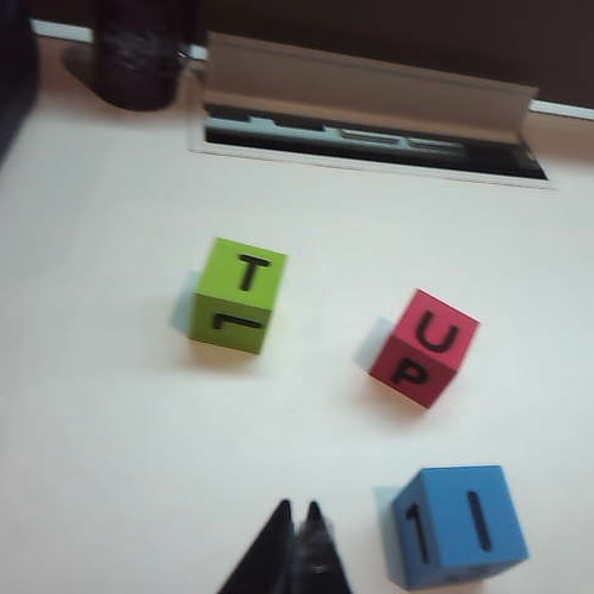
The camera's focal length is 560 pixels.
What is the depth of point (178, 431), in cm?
33.6
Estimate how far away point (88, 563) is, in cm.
28.1
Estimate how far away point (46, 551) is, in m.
0.279
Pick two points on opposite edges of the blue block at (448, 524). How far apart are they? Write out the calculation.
Real size ≈ 7.1 cm
Edges: (395, 535), (515, 511)
Size in the image = √((515 - 395)² + (535 - 511)²) = 122 px
